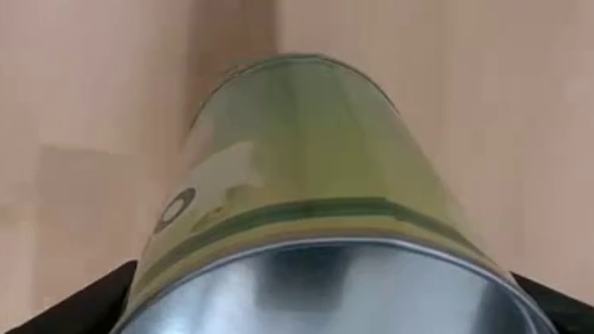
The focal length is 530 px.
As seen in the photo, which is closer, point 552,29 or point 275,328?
point 275,328

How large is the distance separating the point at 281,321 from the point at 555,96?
0.21 metres

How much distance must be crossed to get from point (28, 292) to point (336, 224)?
241mm

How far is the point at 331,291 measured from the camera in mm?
74

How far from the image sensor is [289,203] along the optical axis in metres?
0.07

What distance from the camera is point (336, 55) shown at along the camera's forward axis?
0.22 m

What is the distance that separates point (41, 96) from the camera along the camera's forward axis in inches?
9.31

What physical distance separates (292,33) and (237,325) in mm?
158

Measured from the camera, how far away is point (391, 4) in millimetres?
217

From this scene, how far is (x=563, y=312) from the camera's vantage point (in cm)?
8.3

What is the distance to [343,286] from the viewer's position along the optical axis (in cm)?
7.3

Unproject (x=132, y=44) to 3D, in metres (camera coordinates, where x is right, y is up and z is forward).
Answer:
(-0.076, 0.056, 0.240)

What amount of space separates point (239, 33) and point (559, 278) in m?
0.19

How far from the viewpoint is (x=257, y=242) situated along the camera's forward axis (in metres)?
0.06

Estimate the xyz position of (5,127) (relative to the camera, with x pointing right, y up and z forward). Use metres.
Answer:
(-0.135, 0.018, 0.236)

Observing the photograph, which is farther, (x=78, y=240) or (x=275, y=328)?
(x=78, y=240)

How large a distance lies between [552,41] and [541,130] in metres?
0.04

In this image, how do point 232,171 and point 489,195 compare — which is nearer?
point 232,171

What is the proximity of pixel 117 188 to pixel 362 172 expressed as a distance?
7.83 inches

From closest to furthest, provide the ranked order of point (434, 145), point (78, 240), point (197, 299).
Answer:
point (197, 299), point (434, 145), point (78, 240)

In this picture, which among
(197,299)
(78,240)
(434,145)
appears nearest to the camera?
(197,299)

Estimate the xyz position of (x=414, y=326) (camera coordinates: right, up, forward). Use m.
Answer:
(0.017, -0.023, 0.075)

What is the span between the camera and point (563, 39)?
235 mm
